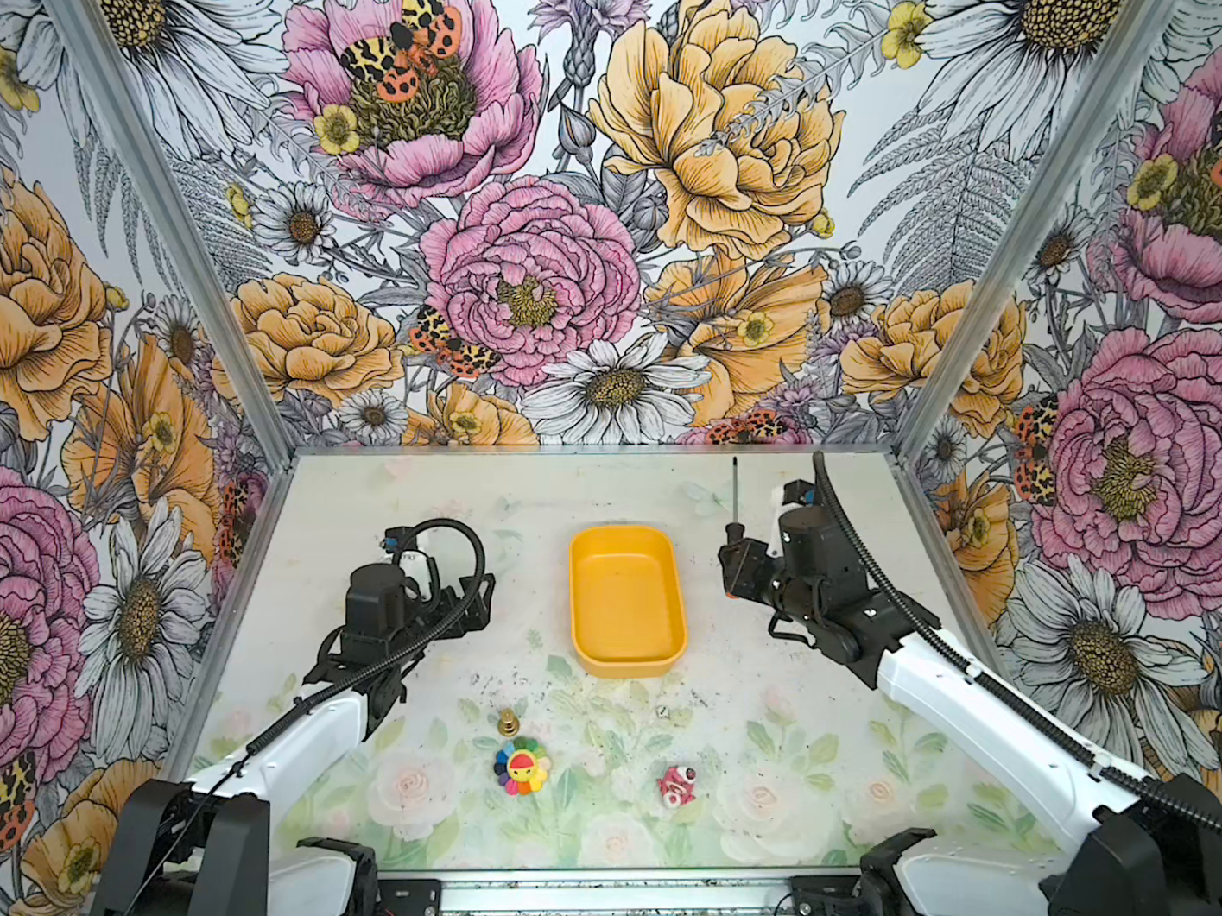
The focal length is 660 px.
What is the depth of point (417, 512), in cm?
113.5
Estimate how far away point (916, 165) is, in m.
0.89
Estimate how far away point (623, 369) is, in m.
1.15
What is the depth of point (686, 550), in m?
1.13
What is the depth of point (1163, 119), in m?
0.74
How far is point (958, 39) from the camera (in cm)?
78.1
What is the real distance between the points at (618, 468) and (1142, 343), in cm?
74.6
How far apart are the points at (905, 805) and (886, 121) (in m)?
0.88
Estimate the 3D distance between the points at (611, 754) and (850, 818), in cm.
30.7
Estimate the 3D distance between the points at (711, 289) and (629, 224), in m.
0.17
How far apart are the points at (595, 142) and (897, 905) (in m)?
0.96
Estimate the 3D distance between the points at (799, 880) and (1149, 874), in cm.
43.7
